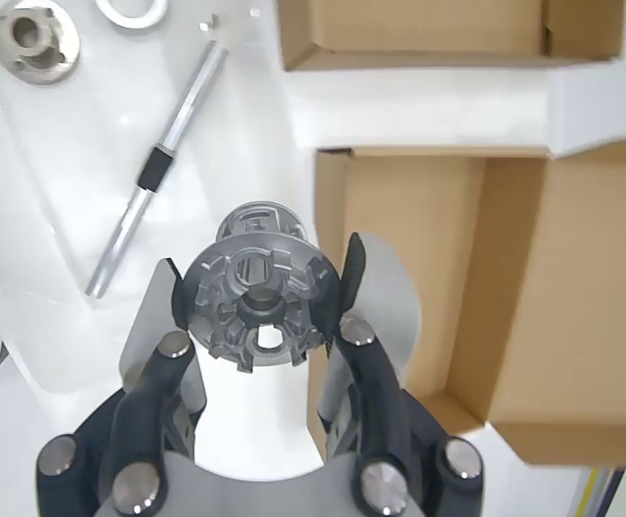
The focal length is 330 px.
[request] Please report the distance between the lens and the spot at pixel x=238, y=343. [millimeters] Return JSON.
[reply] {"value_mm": 113}
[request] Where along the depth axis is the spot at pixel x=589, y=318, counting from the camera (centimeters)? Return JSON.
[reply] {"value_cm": 35.4}
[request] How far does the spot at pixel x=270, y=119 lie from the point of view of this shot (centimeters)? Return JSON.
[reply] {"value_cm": 27.7}
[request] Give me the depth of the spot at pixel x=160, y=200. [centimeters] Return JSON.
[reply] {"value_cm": 26.5}
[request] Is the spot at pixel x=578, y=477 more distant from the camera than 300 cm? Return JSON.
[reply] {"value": false}
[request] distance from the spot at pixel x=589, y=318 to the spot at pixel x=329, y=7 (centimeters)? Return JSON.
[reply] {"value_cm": 39.2}
